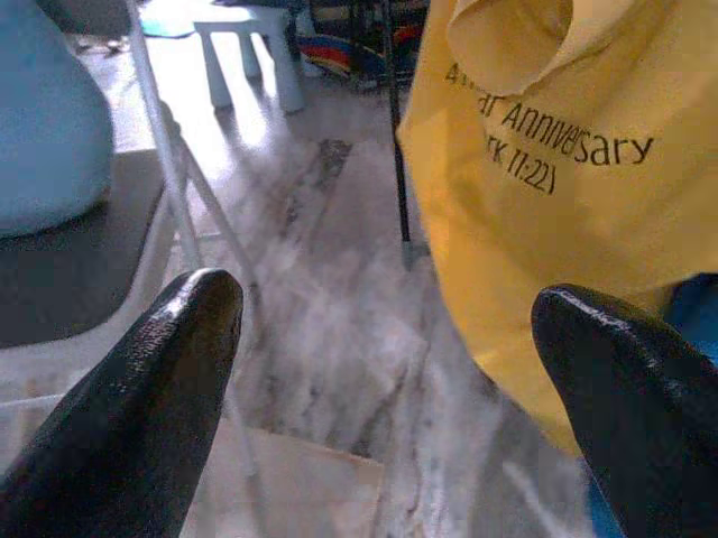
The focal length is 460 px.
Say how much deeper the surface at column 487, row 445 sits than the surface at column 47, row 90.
It's 25.1 centimeters deeper.

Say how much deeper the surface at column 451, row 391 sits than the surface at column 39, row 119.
It's 31.1 centimeters deeper.

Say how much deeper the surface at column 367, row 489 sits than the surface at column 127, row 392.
It's 64.3 centimeters deeper.

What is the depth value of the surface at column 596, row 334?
It's roughly 8.0 centimeters from the lens.

